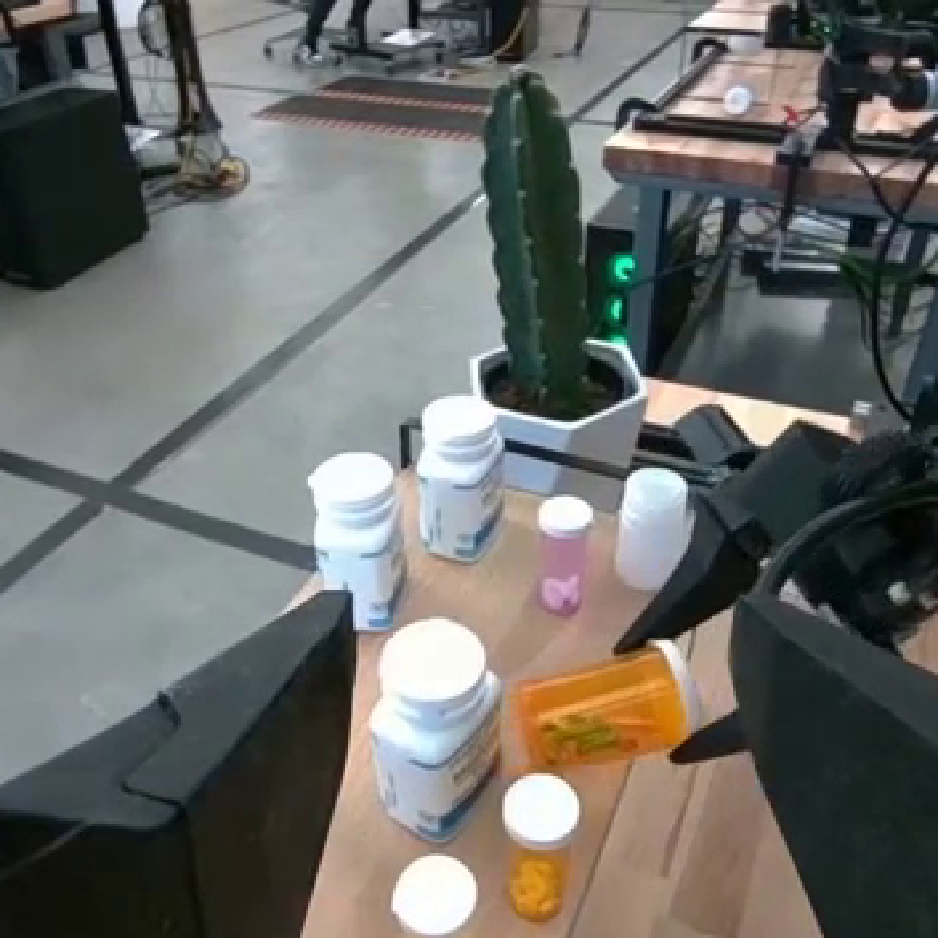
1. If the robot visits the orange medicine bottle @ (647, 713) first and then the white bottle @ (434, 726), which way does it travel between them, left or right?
left
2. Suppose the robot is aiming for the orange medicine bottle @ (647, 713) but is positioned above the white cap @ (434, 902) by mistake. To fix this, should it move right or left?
right
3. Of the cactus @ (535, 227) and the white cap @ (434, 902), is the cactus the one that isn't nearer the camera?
yes
